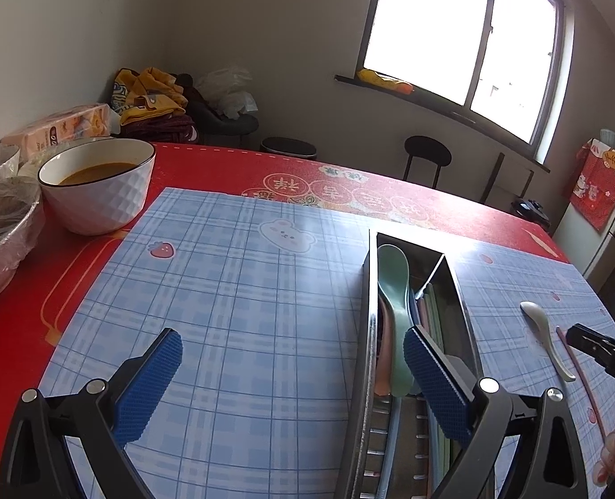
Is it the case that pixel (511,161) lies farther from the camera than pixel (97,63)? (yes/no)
yes
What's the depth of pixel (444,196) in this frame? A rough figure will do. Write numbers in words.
five hundred sixty-nine millimetres
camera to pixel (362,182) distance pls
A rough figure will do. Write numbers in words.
five hundred three millimetres
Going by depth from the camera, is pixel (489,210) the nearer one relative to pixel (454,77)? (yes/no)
yes
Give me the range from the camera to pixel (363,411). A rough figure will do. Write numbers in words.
one hundred twenty-four millimetres
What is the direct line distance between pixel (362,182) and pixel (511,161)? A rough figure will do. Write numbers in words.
one thousand four hundred sixteen millimetres
